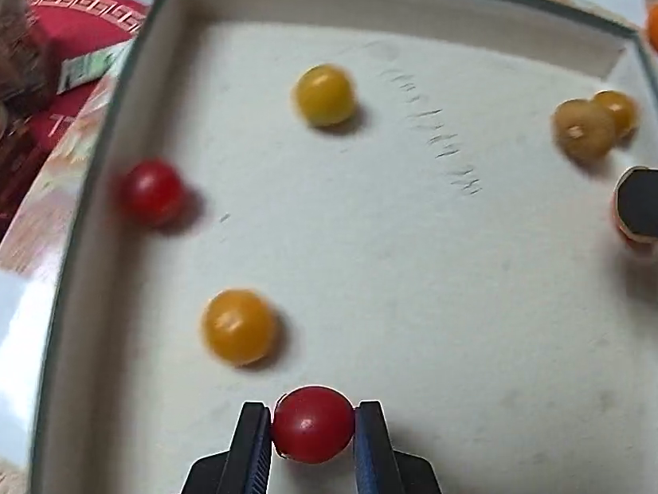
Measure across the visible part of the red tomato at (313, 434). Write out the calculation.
True size: about 1.9 cm
Endpoints: (313, 386), (313, 464)
Size in pixels = 464 - 386 = 78 px
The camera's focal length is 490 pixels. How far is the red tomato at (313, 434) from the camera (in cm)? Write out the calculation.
Distance = focal length * true size / size in pixels = 490 * 1.9 / 78 = 11.9 cm
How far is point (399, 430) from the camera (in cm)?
14.5
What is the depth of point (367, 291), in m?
0.158
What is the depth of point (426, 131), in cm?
17.8
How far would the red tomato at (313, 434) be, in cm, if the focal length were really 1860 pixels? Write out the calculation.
Distance = focal length * true size / size in pixels = 1860 * 1.9 / 78 = 45.3 cm
